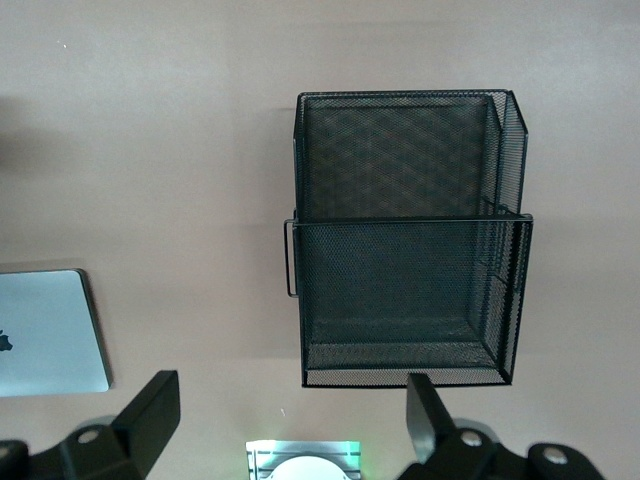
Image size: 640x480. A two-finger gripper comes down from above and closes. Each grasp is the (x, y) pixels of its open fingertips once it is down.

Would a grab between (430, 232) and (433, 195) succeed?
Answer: Yes

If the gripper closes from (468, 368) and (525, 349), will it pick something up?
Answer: No

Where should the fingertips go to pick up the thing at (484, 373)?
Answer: [[428, 196], [428, 231]]

